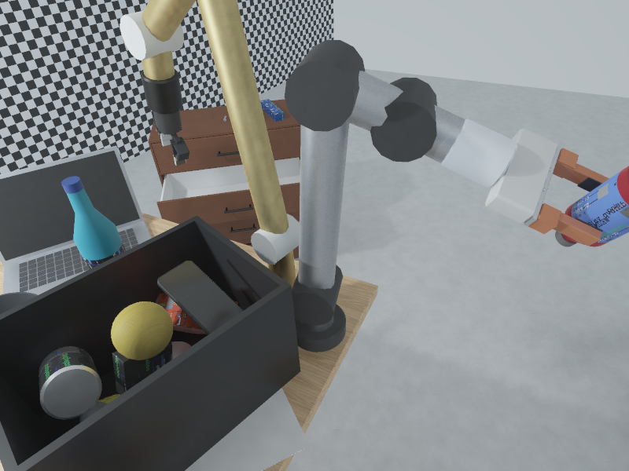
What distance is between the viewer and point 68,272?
97.6 cm

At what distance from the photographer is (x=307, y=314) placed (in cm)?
73.8

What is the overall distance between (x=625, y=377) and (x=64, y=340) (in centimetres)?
204.2

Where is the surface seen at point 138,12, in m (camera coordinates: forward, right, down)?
(0.676, -0.282, -0.357)

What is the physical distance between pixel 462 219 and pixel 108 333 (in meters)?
2.31

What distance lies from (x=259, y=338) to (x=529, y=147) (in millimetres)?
457

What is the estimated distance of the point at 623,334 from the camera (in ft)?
6.27

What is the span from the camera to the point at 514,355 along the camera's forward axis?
6.068 feet

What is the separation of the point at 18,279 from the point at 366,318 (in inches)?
57.49

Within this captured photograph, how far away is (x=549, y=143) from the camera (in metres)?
0.56

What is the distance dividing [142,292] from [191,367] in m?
0.26

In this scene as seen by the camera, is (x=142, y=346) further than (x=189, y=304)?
No

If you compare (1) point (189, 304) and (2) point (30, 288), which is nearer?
(1) point (189, 304)

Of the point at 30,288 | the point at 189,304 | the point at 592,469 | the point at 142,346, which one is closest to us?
the point at 142,346

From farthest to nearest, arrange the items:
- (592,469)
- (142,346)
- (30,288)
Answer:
(592,469)
(30,288)
(142,346)

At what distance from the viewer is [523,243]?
2429 mm

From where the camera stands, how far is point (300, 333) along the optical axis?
30.88 inches

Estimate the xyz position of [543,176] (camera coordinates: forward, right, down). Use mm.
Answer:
(539, 293, -76)

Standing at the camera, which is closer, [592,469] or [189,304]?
[189,304]

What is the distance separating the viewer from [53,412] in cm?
56.4

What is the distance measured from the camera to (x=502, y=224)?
2579 millimetres

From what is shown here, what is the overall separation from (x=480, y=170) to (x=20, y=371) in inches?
28.88

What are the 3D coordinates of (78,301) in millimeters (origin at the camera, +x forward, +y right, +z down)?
(666, -373, 104)
